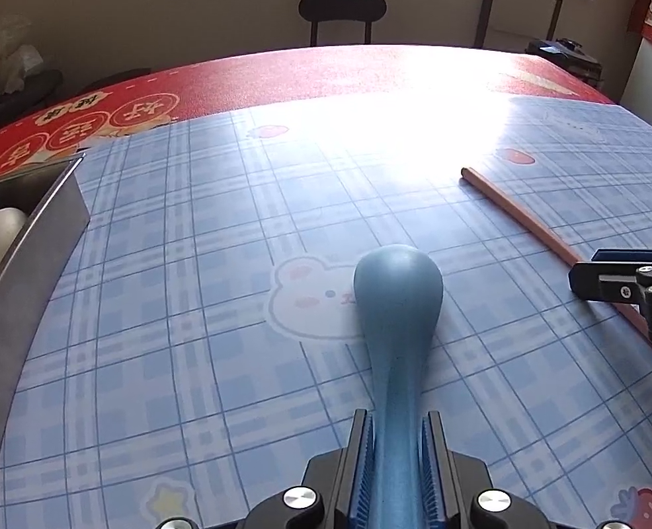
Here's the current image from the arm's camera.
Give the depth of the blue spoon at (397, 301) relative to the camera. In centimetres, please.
Its depth is about 14.2 cm.
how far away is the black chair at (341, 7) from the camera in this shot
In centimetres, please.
That's 99.4 cm.
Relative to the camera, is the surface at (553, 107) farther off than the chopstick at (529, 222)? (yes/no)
yes
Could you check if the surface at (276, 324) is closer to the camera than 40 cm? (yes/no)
yes
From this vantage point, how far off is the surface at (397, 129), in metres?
Somewhere near 0.290 m.
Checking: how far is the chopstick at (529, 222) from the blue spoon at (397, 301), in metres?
About 0.111 m, straight-line.
